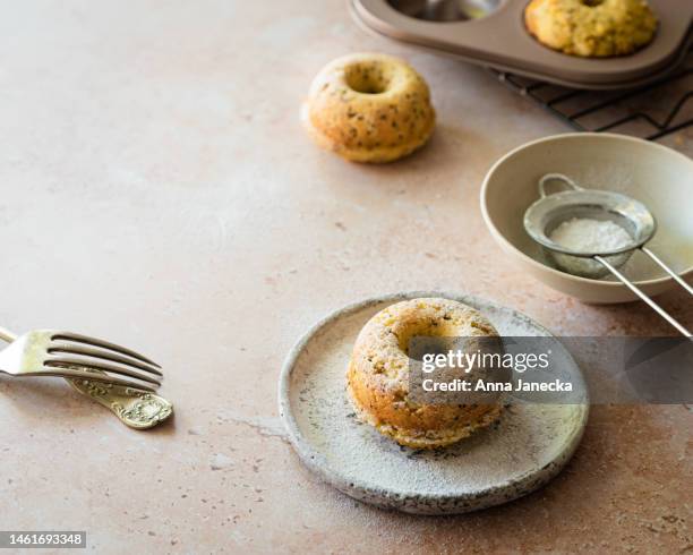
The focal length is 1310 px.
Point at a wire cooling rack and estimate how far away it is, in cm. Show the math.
Pixel: (616, 105)
Endpoints: (498, 78), (691, 108)
Size in the image = sqrt((691 - 498)**2 + (108 - 78)**2) = 195 px
True size ~ 13.3 cm
Distance = focal length * true size / size in the image = 1310 * 13.3 / 195 = 89.3 cm
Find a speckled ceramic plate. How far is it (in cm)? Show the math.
Pixel: (408, 468)
Endpoints: (279, 398), (569, 457)
Size in the image = sqrt((569 - 279)**2 + (457 - 398)**2) = 296 px
True size ~ 14.4 cm
Distance = focal length * true size / size in the image = 1310 * 14.4 / 296 = 63.7 cm
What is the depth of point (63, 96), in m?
0.93
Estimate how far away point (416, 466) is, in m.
0.63
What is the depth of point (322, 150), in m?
0.87
